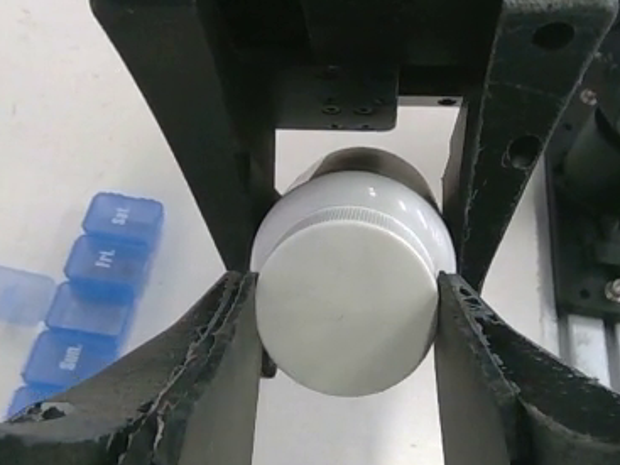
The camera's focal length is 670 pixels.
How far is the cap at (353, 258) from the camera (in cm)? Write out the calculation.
Real span ≈ 5.0 cm
Edges: (311, 387), (382, 174)
Span in pixels = √((382 − 311)² + (387 − 174)²) = 225 px
Distance from the camera = focal length × real span ÷ span in pixels = 670 × 5.0 ÷ 225 = 14.9 cm
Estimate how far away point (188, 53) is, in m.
0.133
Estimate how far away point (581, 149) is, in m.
0.417
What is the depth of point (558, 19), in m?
0.123
